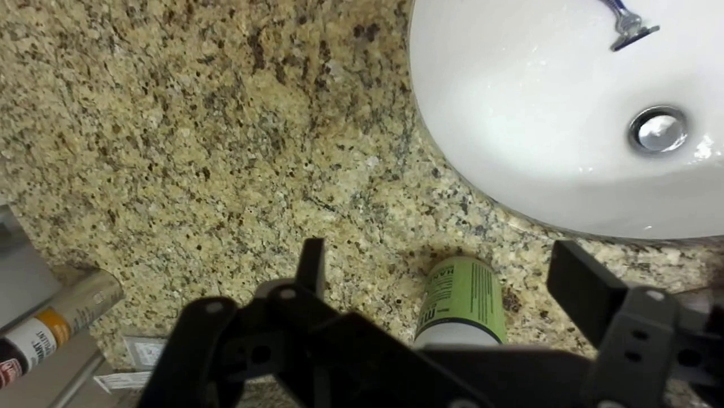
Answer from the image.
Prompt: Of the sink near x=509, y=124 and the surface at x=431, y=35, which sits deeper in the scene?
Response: the sink near x=509, y=124

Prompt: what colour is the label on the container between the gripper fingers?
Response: The label is green.

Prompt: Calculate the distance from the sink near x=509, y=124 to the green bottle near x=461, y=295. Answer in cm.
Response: 22.0 centimetres

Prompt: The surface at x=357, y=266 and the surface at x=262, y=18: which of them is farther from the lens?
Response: the surface at x=357, y=266

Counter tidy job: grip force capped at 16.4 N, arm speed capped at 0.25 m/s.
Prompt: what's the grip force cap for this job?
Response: The grip force cap is 16.4 N.

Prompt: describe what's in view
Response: A black gripper is over a speckled stone counter with a green-labelled container between its fingers, a white sink holding a razor at the upper right, and another bottle at the lower left.

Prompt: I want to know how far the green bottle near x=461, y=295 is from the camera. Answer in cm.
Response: 31.6 centimetres

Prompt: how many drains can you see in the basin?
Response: There is one drain.

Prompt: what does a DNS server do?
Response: It translates domain names into IP addresses.

